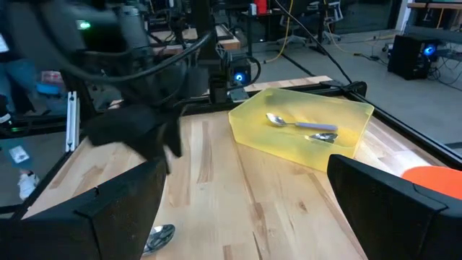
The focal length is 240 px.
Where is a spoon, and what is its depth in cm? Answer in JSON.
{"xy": [275, 119], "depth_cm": 56.7}
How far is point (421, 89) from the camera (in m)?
2.728
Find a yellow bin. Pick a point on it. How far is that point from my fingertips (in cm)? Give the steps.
Where the fingertips would meet: at (253, 169), depth ≈ 10.9 cm
Yellow bin: at (284, 141), depth ≈ 43.6 cm
Ahead = object depth - fingertip depth = 43.6 - 10.9 = 32.7 cm
Right of the fingertips ≈ 8.9 cm
Down from the fingertips ≈ 0.3 cm
Total distance = √(ahead² + right² + down²) = √(32.7² + 8.9² + 0.3²) = 33.9 cm
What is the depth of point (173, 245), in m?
0.318
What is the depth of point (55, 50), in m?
0.191
